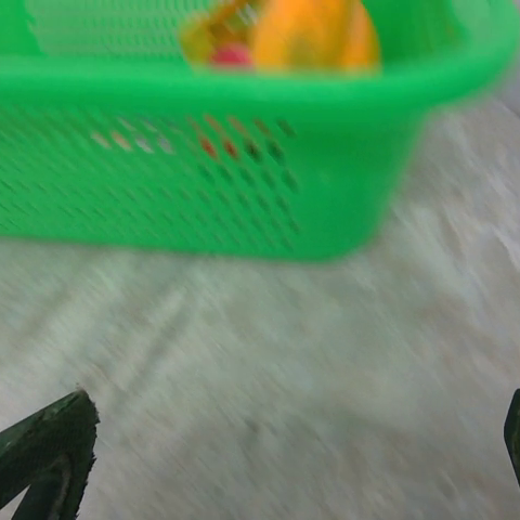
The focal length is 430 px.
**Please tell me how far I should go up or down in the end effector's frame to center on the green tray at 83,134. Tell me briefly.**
The gripper should go 5.0 cm up.

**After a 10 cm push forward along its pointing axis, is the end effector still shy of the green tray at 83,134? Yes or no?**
No

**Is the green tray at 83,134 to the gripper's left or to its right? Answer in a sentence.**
Compared with the jaws, the green tray at 83,134 is off to the left.

